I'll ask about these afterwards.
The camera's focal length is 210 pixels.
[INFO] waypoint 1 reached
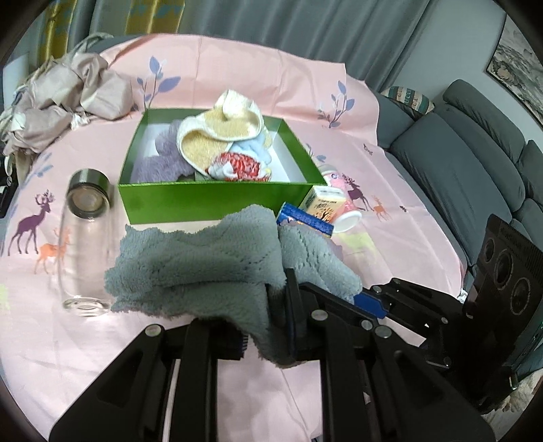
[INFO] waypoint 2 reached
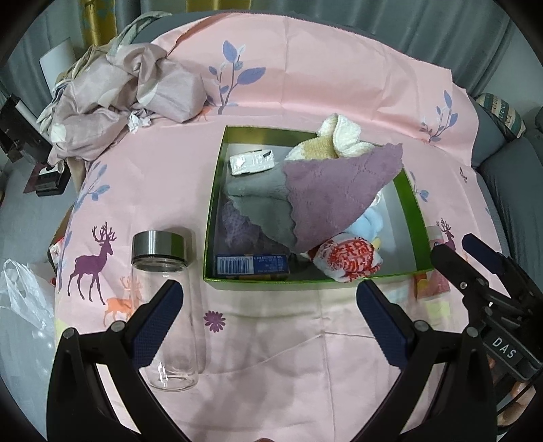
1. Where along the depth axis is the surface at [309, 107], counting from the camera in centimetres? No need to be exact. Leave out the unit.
42
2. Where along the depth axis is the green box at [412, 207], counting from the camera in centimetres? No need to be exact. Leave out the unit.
24
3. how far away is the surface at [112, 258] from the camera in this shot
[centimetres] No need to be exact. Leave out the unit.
21
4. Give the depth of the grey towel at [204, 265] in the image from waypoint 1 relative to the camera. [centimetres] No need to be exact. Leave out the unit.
9
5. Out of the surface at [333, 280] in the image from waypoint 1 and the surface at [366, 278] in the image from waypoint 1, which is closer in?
surface at [333, 280] in the image from waypoint 1
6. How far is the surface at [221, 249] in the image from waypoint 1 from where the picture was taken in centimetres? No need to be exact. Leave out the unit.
10
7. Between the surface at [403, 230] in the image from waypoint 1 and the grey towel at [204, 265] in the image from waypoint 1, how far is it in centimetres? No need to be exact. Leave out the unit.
46
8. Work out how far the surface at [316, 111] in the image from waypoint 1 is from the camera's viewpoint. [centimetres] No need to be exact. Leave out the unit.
59
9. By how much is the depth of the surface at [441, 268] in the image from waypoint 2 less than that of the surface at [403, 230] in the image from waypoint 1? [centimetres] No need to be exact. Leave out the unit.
30
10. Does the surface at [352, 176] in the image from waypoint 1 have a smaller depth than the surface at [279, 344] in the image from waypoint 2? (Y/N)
N.
